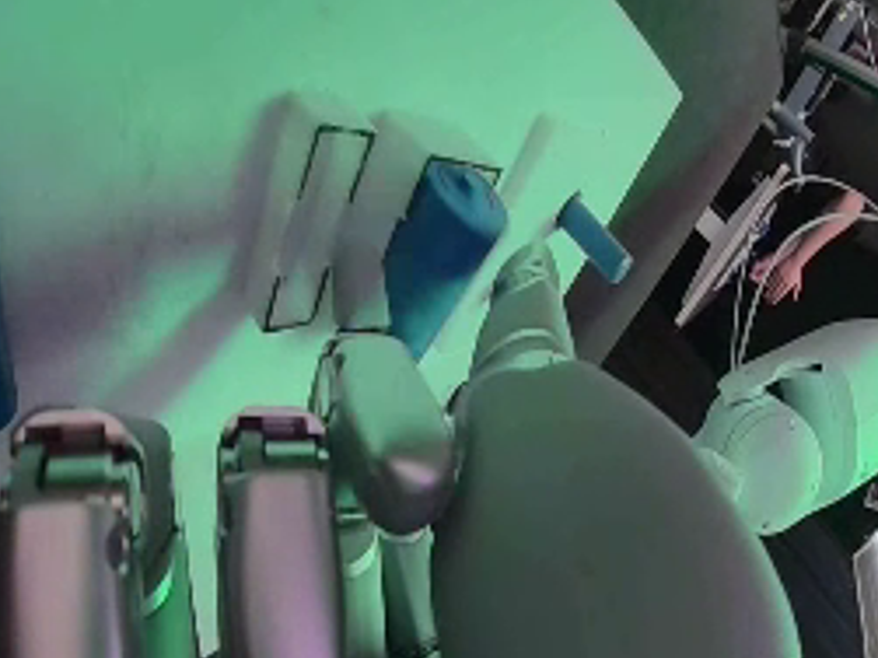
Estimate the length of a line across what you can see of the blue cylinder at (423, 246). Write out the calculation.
True span ≈ 2.4 cm
Edge pixels: (398, 231), (470, 274)
Span in pixels = √((470 − 398)² + (274 − 231)²) = 84 px
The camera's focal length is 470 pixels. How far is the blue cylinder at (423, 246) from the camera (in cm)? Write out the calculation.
Depth = focal length × true span / span in pixels = 470 × 2.4 / 84 = 13.4 cm
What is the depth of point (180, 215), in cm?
10.3
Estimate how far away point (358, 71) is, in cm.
11.5
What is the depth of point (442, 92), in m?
0.140
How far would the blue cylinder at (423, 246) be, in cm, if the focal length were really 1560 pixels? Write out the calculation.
Depth = focal length × true span / span in pixels = 1560 × 2.4 / 84 = 44.6 cm
